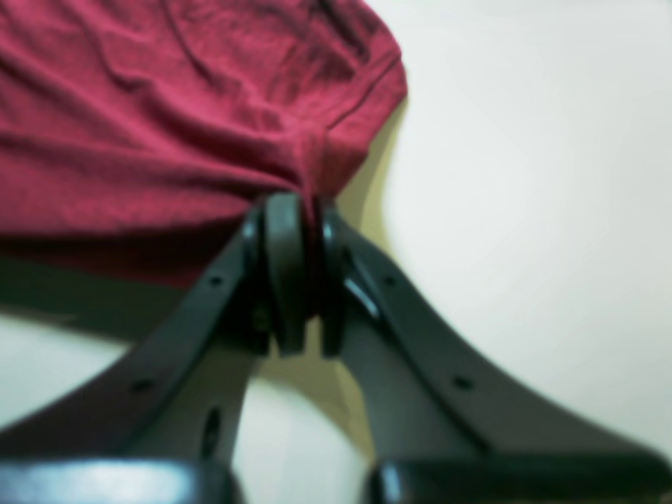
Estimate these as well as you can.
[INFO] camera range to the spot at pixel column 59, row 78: 0.19 m
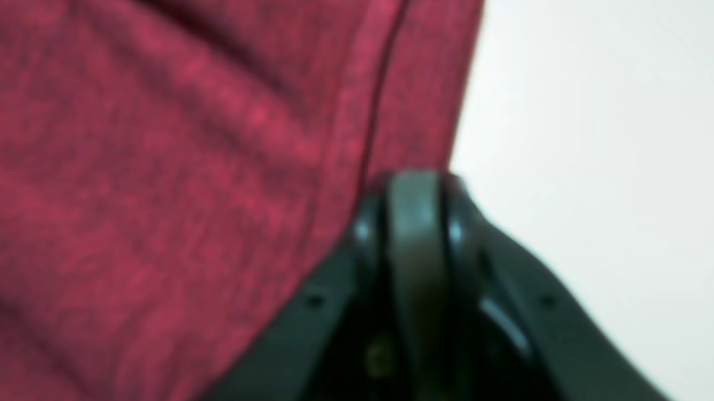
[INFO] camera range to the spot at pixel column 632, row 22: 0.14 m
